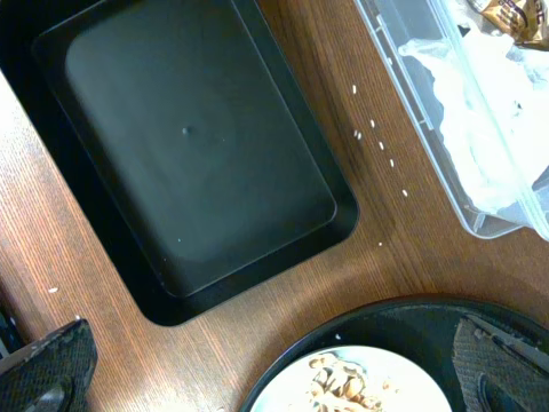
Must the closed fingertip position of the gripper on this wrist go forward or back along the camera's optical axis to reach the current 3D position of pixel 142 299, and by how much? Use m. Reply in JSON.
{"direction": "forward", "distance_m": 0.202}

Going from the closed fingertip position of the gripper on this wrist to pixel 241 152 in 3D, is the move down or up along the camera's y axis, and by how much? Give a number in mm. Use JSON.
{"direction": "up", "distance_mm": 79}

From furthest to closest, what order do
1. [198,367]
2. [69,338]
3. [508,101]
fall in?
1. [198,367]
2. [508,101]
3. [69,338]

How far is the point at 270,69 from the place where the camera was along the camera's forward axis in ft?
1.014

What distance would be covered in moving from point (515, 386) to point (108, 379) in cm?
34.8

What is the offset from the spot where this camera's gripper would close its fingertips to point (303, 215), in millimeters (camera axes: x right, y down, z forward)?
(25, -26, 227)

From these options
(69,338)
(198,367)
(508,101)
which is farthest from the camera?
(198,367)

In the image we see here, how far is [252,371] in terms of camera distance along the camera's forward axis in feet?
1.096

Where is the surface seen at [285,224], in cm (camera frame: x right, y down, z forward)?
(0.9, 1.6, 32.2)

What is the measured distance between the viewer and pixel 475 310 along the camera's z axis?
32.6cm

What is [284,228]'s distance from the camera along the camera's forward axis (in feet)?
1.058

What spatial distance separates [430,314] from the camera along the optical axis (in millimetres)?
329

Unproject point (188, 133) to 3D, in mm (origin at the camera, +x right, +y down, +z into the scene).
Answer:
(-73, -61, 314)

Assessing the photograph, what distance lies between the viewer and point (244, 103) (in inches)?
12.31

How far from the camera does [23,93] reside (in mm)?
285

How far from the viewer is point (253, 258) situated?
1.063 ft

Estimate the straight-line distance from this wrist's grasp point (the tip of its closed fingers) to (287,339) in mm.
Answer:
252

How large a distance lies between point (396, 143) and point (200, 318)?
0.753 feet

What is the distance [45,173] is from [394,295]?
321mm

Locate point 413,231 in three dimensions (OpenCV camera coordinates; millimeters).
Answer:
(123, 23, 326)

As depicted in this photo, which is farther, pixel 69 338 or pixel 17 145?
pixel 17 145

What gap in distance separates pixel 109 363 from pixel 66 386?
0.937ft

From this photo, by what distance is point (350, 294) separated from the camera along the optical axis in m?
0.330

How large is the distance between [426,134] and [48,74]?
32.1 centimetres

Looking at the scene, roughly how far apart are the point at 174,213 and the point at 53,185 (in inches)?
4.16

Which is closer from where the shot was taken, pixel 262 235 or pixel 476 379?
pixel 476 379

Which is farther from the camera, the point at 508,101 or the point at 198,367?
the point at 198,367
